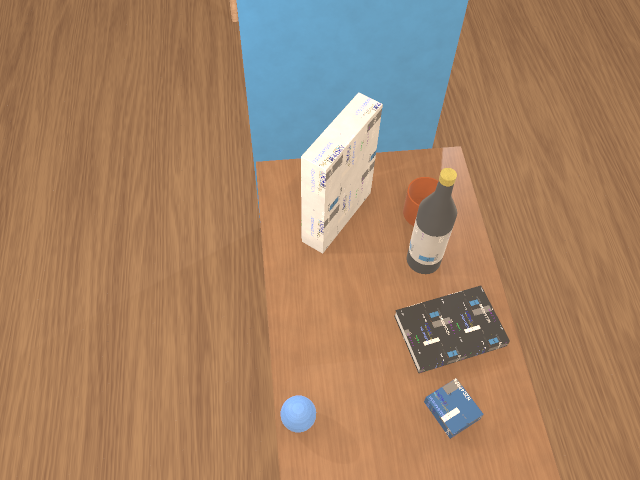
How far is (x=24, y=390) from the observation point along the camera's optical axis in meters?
1.901

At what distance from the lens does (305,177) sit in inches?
49.30

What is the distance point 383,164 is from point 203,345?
0.826 m

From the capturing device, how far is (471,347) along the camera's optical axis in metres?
1.297

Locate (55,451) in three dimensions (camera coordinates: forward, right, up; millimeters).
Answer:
(1808, -736, -589)

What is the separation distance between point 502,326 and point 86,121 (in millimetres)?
1818

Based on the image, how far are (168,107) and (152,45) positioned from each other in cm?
36.9

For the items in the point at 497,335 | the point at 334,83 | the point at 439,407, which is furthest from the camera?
the point at 334,83

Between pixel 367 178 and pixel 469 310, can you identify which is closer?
pixel 469 310

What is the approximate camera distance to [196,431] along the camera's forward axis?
1844 mm

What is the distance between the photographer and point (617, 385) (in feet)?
6.365

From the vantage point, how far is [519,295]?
2099mm

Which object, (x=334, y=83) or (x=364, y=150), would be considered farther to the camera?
(x=334, y=83)

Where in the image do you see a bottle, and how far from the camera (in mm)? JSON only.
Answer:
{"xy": [433, 226], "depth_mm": 1263}

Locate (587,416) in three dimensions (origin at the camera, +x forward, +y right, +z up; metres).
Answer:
(1.887, 0.777, -0.513)

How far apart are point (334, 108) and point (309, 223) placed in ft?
1.635

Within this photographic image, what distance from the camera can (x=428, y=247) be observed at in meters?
1.326

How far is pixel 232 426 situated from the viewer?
1854 mm
